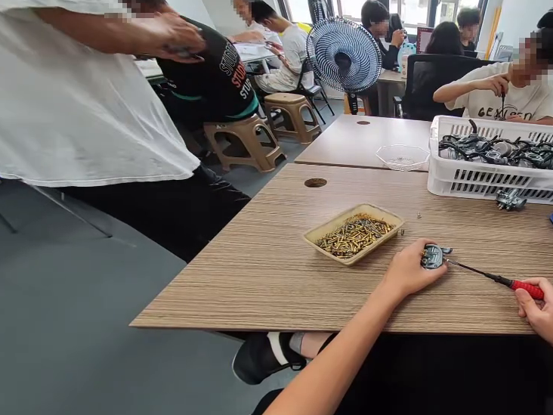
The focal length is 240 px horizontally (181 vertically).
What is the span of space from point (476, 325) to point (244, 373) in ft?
1.413

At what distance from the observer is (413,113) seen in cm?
158.9

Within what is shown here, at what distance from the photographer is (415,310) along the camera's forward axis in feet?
1.081

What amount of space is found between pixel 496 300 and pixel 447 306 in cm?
9.1

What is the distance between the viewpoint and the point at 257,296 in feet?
1.528

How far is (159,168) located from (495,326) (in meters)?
0.969

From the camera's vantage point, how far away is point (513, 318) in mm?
247

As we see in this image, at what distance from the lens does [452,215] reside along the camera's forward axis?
52.6 cm

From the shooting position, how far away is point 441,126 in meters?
0.723

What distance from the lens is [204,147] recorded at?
258.8cm

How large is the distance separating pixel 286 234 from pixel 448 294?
37.3 centimetres

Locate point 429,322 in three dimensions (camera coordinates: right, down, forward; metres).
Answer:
(0.203, 0.236, 0.304)

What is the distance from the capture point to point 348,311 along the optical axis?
375mm

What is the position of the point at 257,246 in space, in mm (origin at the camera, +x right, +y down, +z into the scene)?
(-38, 103, 580)

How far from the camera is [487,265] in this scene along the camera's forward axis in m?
0.341

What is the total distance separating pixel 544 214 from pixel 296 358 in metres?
0.732

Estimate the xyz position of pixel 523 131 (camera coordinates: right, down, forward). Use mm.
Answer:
(789, -398, 616)
